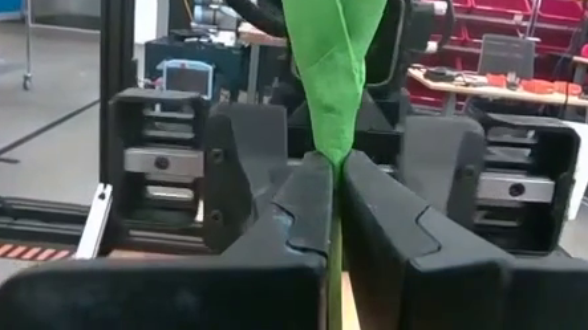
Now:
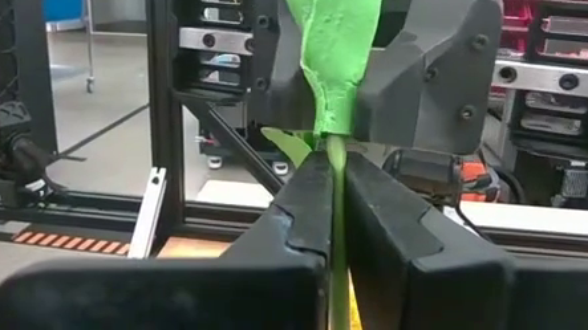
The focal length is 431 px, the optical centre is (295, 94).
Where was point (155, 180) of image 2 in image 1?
[102, 196]
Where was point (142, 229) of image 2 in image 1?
[88, 241]
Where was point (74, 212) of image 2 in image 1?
[17, 225]
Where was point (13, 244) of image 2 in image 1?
out of view
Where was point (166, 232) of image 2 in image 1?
[109, 244]
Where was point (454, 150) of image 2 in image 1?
moved
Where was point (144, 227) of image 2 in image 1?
[90, 238]
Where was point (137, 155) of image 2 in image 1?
[76, 158]
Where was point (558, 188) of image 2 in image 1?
hidden
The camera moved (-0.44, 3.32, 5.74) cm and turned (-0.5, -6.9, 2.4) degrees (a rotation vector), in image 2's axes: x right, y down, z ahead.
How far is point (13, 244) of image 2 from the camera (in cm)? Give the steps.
In image 1: out of view, so can't triangulate
Estimated depth ≈ 195.1 cm
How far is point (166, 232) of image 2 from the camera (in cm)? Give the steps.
In image 1: (109, 244)
Lens distortion: small
Corrected for the turn = (109, 244) rotated by (0.5, 6.9, -2.4) degrees = (174, 240)
Parallax in x = 174 − 166 = 8 px, too small to triangulate
Estimated depth ≈ 61.2 cm
